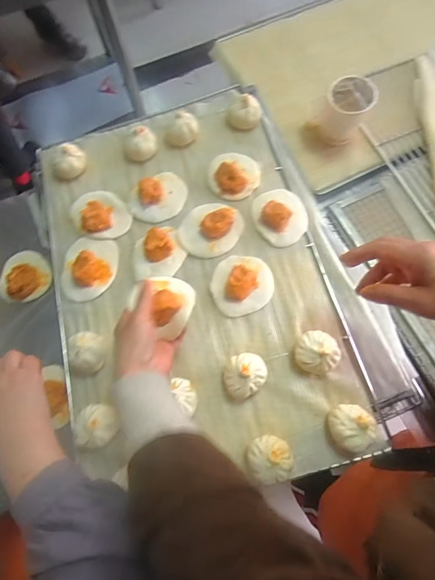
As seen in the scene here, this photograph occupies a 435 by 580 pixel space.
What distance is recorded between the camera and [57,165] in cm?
56.5

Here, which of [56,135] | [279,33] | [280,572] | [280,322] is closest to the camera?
[280,572]

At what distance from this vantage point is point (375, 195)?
0.59 m

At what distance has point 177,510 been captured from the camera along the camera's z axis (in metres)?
0.25

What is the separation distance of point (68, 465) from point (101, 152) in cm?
47.0

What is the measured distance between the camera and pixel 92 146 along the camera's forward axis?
0.58m

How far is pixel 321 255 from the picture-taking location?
0.54 meters

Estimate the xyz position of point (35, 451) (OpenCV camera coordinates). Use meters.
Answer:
(-0.182, 0.160, 0.349)

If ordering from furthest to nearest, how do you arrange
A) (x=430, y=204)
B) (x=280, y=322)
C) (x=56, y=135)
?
(x=56, y=135)
(x=430, y=204)
(x=280, y=322)

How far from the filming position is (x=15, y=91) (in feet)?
4.58

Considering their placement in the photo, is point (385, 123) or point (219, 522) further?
point (385, 123)

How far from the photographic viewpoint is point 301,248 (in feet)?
1.76

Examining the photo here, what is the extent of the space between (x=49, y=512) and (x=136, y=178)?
46.7cm

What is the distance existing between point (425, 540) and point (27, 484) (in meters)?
0.33

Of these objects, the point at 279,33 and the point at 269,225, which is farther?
the point at 279,33

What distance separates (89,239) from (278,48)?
55.8 cm

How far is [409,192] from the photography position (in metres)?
0.58

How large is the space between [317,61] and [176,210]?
0.48 metres

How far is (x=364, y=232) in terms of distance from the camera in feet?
1.88

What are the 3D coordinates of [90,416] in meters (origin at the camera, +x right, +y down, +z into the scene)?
(-0.153, 0.152, 0.422)

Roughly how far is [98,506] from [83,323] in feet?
0.85

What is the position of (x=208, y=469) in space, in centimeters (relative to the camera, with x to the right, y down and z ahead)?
(-0.7, 14.2, 27.8)

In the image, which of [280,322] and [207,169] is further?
[207,169]
